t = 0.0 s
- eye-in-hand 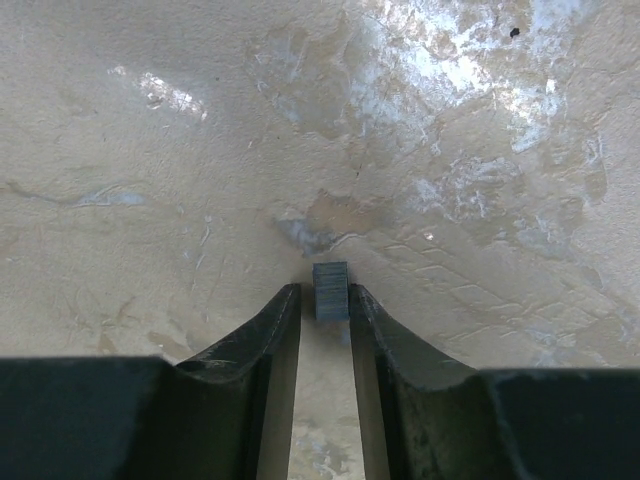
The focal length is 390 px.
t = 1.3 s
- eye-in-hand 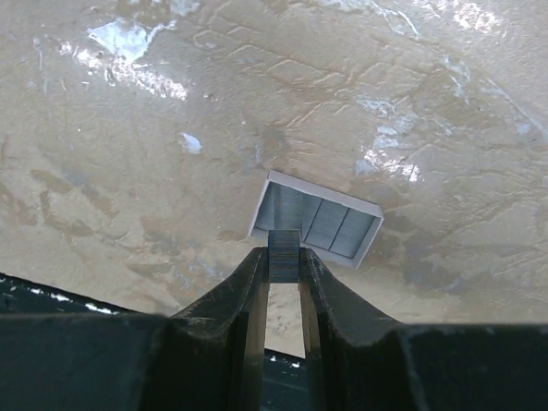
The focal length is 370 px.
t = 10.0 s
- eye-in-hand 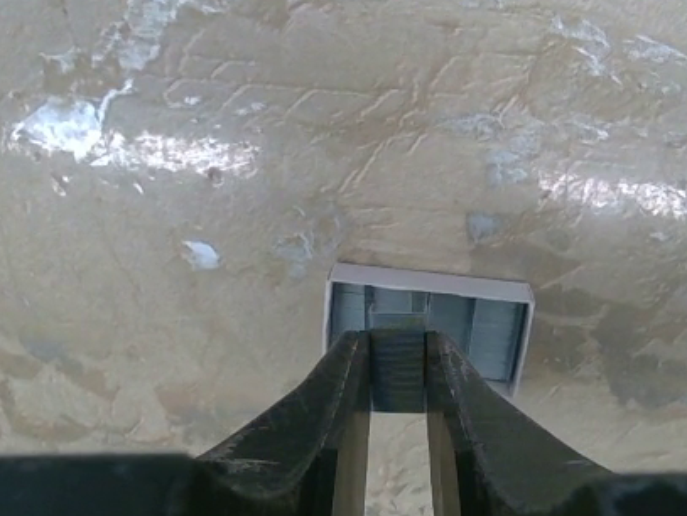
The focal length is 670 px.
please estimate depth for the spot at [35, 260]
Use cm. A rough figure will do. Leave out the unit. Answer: 19
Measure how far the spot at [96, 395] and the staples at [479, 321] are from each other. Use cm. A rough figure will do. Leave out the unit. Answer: 12
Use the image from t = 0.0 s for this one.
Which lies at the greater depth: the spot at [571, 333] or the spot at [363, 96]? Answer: spot at [571, 333]
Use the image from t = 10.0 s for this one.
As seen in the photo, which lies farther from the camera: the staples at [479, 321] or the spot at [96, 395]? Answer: spot at [96, 395]
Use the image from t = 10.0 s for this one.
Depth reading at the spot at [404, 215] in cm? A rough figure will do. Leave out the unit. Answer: 18
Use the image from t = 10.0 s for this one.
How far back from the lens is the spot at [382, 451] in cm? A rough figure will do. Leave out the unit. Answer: 20
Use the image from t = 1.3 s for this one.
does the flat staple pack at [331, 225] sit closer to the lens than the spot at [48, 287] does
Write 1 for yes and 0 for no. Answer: 1
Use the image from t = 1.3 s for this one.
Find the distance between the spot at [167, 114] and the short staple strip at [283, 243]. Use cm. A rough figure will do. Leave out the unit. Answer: 7
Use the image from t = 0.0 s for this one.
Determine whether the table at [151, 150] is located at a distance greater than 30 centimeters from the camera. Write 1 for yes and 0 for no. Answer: 0
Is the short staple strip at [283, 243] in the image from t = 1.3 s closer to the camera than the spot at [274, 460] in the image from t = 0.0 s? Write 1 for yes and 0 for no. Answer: 0
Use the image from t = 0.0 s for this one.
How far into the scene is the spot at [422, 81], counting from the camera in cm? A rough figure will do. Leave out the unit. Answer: 12
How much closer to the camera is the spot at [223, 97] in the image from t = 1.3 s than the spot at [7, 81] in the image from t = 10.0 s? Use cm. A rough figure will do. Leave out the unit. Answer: 2
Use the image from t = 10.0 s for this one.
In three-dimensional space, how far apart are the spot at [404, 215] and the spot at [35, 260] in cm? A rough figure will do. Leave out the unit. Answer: 10
